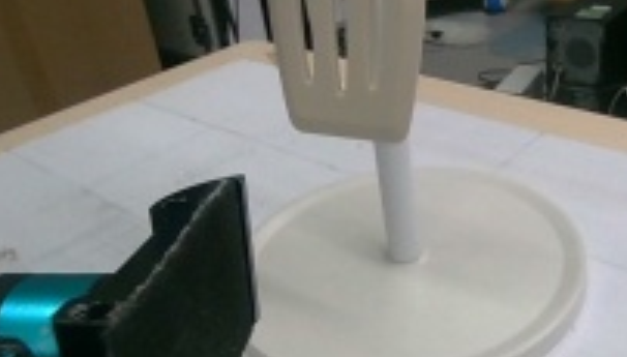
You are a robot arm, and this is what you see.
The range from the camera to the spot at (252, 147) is 59 centimetres.
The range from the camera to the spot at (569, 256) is 37 centimetres.
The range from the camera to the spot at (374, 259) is 40 centimetres.
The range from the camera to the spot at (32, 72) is 193 centimetres.
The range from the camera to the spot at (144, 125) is 66 centimetres.
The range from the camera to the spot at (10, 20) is 185 centimetres.
